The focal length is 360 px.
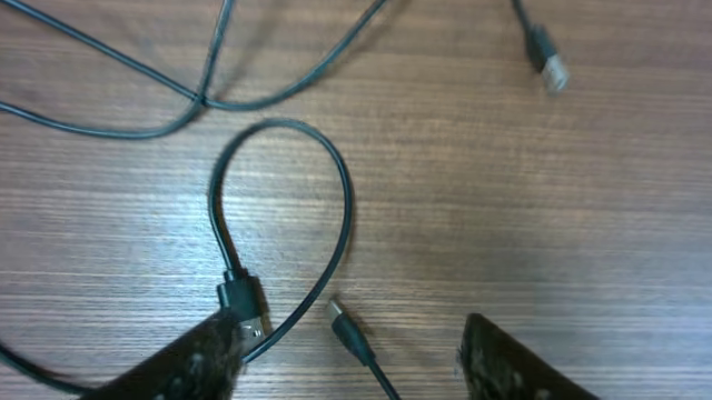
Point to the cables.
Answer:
[349, 211]

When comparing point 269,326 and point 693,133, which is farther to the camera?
point 693,133

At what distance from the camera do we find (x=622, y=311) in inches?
6.40

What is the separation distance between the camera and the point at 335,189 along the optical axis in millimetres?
164

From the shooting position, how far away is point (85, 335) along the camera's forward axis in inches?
5.91

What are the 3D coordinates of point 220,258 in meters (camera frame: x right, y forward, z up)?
(-0.059, 0.157, -0.025)

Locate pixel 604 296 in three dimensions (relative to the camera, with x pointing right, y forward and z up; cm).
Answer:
(11.3, 16.3, -4.3)

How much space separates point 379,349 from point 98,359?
0.118 meters

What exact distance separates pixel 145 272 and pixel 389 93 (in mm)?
136

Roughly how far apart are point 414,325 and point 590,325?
0.263ft

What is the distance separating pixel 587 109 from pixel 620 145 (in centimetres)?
2.3

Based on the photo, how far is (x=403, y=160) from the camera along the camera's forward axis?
0.550 feet

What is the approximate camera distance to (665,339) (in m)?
0.162

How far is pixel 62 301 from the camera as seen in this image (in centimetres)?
15.2

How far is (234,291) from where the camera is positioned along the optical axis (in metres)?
0.148

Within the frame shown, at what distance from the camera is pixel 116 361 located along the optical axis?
0.149m
